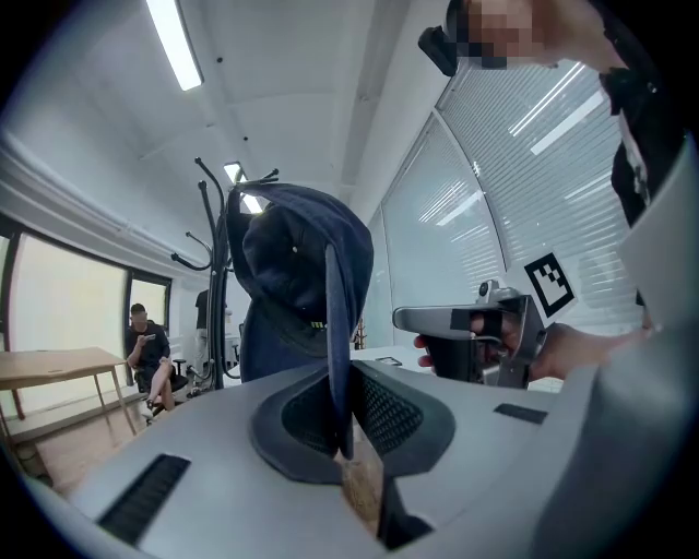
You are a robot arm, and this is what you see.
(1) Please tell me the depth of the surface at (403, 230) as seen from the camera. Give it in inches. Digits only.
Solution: 57.4
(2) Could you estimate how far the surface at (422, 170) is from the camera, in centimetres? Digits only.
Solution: 112.7
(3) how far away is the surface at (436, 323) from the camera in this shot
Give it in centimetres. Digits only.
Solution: 18.0
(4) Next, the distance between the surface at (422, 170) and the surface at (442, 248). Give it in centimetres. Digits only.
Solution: 67.7
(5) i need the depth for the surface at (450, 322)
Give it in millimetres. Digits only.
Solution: 172
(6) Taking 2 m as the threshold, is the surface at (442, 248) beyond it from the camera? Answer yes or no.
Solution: no
